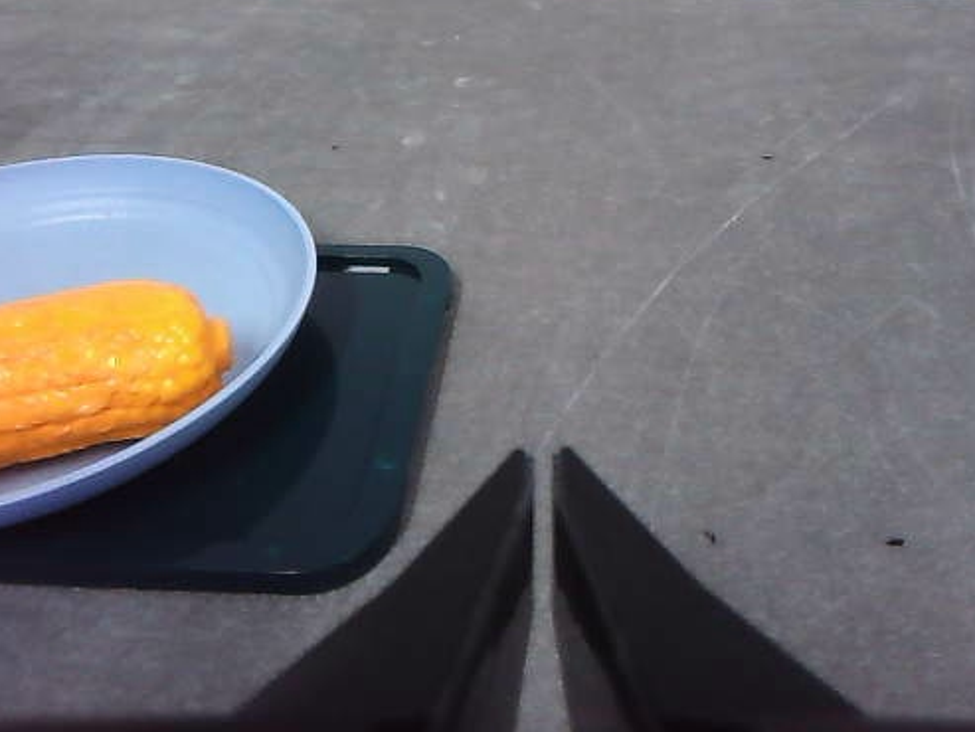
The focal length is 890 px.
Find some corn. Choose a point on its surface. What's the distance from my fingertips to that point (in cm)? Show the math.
Where the fingertips would meet: pixel (545, 474), depth ≈ 12.3 cm
Corn: pixel (46, 380), depth ≈ 24.9 cm
Forward = object depth - fingertip depth = 24.9 - 12.3 = 12.6 cm
Right of the fingertips ≈ -13.7 cm
Down from the fingertips ≈ 0.4 cm
Total distance = √(forward² + right² + down²) = √(12.6² + (-13.7)² + 0.4²) = 18.6 cm
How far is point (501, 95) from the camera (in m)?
0.527
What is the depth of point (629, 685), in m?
0.069
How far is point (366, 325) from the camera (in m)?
0.335
